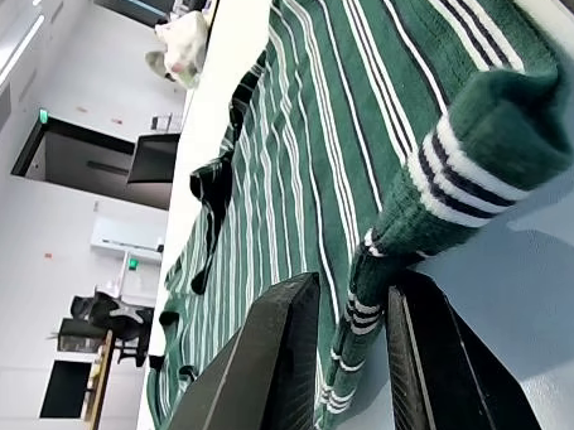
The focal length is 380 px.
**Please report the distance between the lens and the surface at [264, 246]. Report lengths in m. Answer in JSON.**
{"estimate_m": 0.231}

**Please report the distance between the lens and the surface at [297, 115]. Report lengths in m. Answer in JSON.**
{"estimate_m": 0.235}

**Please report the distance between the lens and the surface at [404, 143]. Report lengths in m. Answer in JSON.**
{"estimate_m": 0.131}

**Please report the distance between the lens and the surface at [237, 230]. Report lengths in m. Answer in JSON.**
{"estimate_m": 0.323}

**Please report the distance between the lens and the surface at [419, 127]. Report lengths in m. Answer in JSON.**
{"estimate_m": 0.126}

